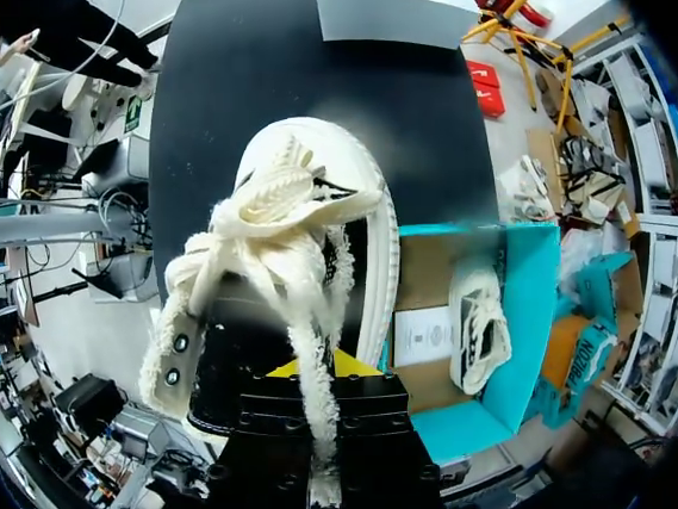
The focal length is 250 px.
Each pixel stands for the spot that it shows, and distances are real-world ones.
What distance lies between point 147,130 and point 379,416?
1724 millimetres

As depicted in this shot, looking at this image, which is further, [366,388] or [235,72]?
[235,72]

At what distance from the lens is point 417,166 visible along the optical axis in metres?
0.404

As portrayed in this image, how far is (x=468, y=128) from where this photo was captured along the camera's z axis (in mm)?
397

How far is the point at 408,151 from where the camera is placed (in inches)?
15.78

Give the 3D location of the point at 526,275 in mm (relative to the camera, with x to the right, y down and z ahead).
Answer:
(319, 33, 340)

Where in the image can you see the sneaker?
(302, 235)

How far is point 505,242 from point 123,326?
1956 mm

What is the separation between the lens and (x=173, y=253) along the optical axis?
15.98 inches

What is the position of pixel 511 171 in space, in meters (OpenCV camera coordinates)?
(0.995, -0.482, 1.137)

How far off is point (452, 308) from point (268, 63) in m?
0.577

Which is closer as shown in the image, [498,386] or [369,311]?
[369,311]

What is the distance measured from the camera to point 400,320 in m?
0.431

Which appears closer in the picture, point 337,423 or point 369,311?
point 337,423

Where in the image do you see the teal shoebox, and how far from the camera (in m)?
[530, 299], 0.327 m

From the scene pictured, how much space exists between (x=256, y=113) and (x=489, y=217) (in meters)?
0.468

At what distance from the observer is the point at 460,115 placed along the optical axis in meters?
0.394

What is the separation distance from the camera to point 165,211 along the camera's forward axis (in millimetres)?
396

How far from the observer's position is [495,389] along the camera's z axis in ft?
1.279
